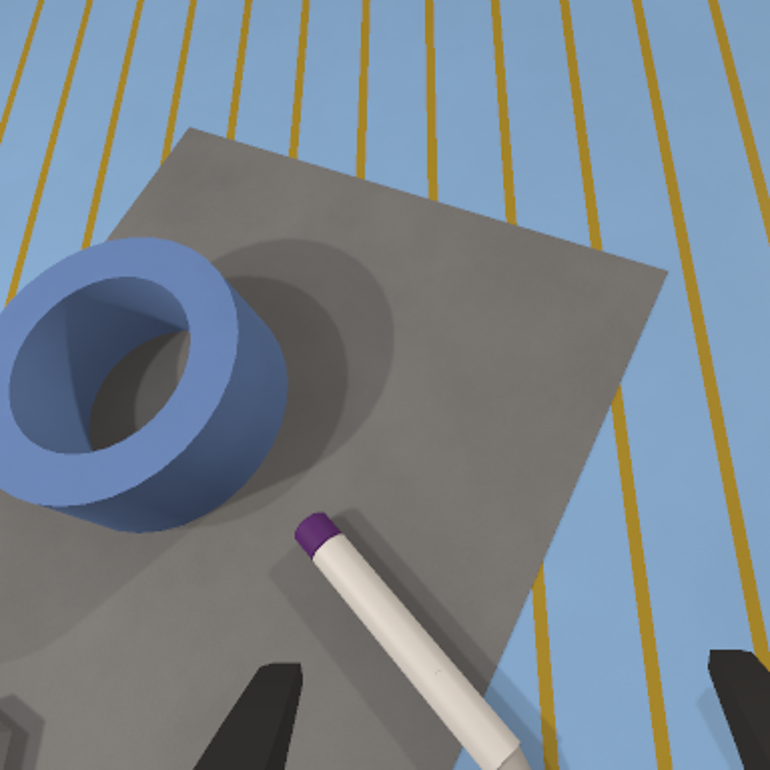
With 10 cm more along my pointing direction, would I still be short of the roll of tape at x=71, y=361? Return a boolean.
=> True
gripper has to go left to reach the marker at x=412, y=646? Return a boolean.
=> True
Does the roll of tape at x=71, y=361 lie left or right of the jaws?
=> Left.
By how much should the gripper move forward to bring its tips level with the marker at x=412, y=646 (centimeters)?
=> Approximately 8.5 cm.
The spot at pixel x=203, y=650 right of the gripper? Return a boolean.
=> False
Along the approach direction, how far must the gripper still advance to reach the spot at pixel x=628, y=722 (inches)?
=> Approximately 2.7 in.
